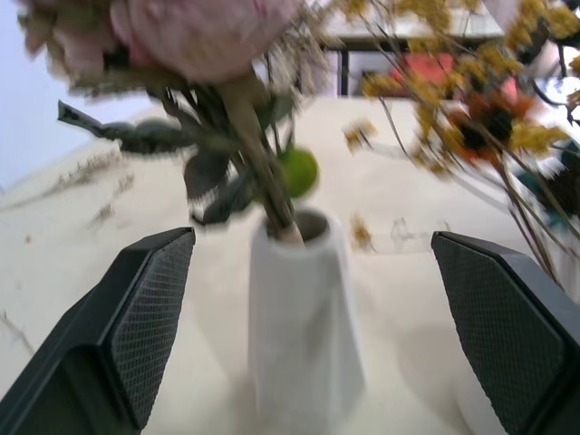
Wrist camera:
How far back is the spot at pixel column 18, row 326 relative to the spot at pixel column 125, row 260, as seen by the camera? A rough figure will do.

approx. 24 cm

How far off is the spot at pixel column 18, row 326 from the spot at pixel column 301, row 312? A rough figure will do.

approx. 29 cm

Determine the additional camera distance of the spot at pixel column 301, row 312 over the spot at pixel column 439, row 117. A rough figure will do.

approx. 3 cm

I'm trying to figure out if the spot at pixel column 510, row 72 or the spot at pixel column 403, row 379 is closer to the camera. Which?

the spot at pixel column 510, row 72

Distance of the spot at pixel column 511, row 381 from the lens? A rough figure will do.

approx. 7 cm

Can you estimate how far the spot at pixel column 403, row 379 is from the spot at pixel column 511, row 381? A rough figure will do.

approx. 20 cm

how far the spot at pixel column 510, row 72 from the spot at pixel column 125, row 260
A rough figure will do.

approx. 16 cm

